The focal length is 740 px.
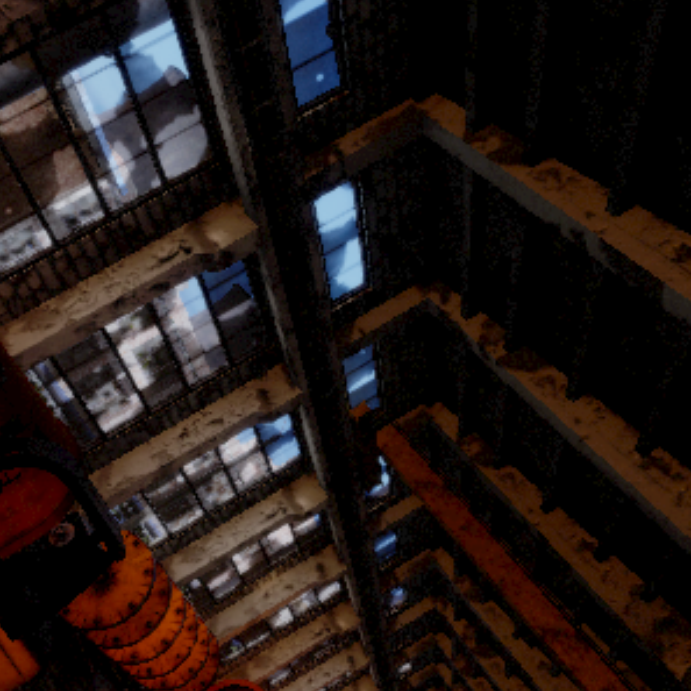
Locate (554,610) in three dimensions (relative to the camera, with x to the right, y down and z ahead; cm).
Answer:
(448, 575, 1581)

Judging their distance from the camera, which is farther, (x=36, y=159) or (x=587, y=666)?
(x=36, y=159)

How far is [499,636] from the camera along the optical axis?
25.3 m

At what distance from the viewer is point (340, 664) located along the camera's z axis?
29430 millimetres

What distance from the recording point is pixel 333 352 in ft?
52.7

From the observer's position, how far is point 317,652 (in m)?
29.3

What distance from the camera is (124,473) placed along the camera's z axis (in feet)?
50.2

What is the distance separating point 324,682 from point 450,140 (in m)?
23.0

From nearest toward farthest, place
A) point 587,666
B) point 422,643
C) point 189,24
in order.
1. point 189,24
2. point 587,666
3. point 422,643

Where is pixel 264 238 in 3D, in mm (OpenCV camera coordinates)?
(-1443, -1698, 13210)

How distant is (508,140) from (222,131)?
15.3 feet

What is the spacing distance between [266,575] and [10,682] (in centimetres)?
1698

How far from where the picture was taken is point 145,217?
41.9ft

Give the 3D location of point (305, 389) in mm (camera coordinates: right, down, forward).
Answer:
(-899, 1042, 16271)

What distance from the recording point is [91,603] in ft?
38.7

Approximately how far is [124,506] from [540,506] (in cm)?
3470

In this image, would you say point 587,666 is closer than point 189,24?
No

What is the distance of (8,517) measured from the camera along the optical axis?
8668 millimetres

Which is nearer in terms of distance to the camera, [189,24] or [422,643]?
[189,24]

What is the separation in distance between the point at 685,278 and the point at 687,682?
9501 millimetres

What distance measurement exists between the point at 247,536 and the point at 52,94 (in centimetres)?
1181

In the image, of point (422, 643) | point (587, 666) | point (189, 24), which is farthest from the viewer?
point (422, 643)

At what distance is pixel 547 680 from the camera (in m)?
24.1
